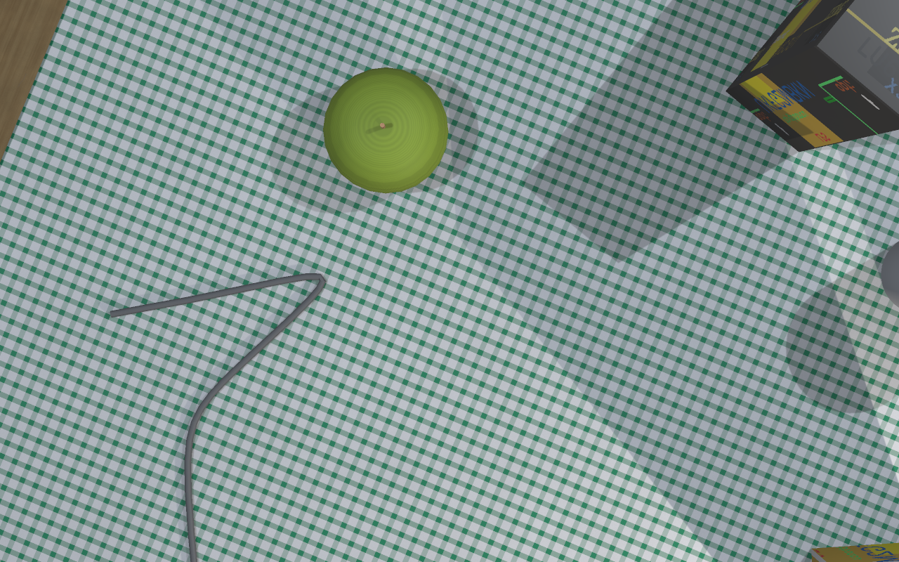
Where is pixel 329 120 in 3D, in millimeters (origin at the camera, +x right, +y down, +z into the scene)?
(-69, -92, 785)

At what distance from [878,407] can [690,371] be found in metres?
0.12

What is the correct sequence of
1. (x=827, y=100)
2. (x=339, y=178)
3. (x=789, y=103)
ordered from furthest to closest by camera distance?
1. (x=339, y=178)
2. (x=789, y=103)
3. (x=827, y=100)

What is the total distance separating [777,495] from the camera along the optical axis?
2.767 ft

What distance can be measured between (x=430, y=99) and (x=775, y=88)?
19.2cm

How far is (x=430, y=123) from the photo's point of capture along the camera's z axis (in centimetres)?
77.8

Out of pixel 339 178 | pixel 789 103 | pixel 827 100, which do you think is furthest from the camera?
pixel 339 178

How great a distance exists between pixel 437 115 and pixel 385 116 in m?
0.03

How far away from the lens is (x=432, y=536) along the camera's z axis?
84.5 centimetres

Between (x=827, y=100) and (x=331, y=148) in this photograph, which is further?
(x=331, y=148)

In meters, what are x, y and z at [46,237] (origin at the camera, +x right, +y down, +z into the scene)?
(-0.246, -0.026, 0.838)

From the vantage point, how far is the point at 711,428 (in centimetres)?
84.2

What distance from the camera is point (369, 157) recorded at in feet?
2.54

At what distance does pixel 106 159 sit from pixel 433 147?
0.21 m

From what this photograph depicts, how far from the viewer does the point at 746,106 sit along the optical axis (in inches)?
32.65

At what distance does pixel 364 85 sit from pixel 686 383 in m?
0.27

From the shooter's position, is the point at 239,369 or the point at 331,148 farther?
the point at 239,369

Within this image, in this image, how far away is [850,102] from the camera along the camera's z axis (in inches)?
26.26

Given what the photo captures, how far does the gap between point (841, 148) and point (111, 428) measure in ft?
1.57

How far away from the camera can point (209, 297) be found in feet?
2.74

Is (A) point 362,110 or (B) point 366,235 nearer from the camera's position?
(A) point 362,110

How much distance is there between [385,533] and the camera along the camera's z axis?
84.5 cm

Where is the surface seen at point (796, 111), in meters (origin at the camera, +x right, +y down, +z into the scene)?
(0.191, -0.093, 0.754)
